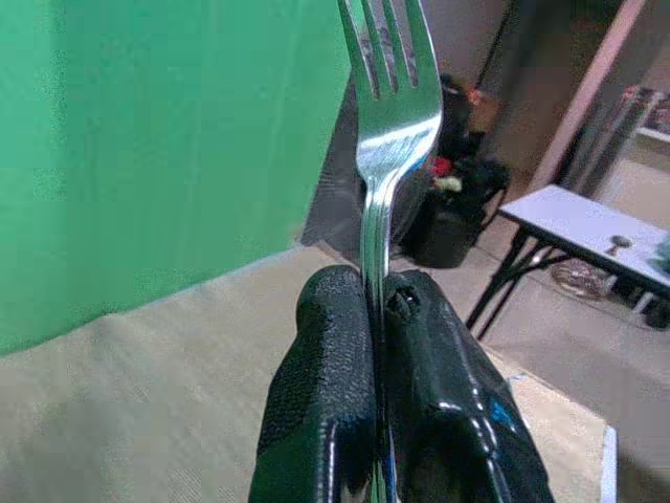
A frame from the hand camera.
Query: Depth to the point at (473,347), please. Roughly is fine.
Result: 7 cm
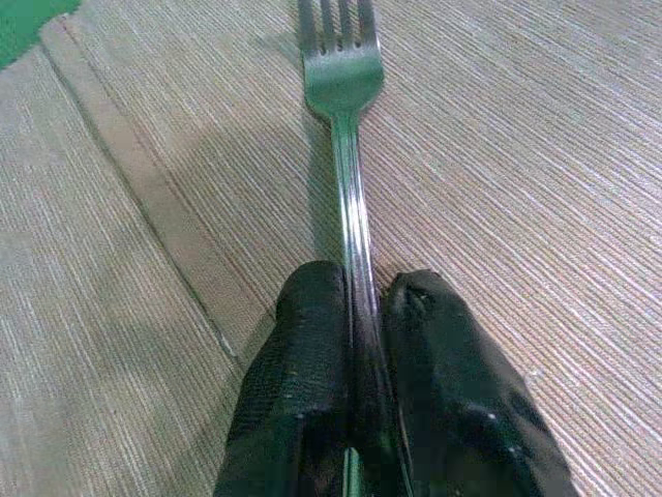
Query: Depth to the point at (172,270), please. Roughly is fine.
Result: 11 cm
